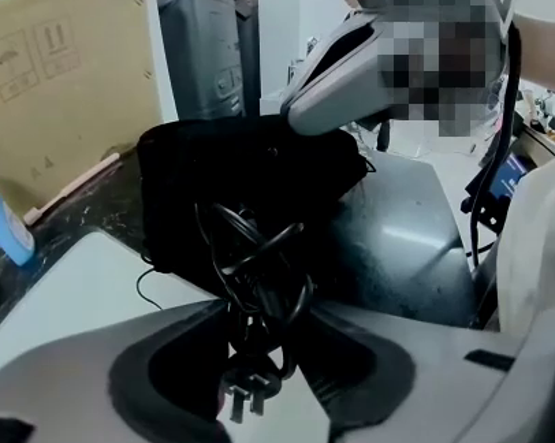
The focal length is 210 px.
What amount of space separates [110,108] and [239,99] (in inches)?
35.62

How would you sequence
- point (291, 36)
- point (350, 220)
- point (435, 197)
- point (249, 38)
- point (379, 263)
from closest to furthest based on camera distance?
point (379, 263) → point (350, 220) → point (435, 197) → point (291, 36) → point (249, 38)

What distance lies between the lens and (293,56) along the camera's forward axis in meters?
0.943

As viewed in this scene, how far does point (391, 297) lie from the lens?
0.146 metres

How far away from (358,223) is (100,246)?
0.858 feet

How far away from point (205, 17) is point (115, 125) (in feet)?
2.363

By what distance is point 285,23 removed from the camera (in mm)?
825

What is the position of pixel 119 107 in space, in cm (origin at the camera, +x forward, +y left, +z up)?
(24.6, 25.1, 17.9)

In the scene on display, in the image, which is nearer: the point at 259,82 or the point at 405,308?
the point at 405,308

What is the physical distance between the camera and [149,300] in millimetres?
144

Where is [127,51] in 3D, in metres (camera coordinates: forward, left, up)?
(0.204, 0.224, 0.255)

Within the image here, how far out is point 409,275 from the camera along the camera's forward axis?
6.20 inches

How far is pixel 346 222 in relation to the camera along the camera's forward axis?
196 millimetres

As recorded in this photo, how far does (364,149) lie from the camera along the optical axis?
0.302 m

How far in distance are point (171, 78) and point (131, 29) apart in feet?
1.936

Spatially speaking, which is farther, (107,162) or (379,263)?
(107,162)

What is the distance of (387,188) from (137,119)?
0.408 meters

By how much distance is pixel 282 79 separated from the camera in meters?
1.050

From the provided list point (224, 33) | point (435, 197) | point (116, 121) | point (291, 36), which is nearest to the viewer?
point (435, 197)

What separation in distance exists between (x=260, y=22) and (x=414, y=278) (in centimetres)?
134.6

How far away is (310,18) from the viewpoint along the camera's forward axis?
808mm

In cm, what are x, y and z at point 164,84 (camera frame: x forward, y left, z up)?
(50.7, 34.9, 42.7)

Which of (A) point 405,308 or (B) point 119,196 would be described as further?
(B) point 119,196
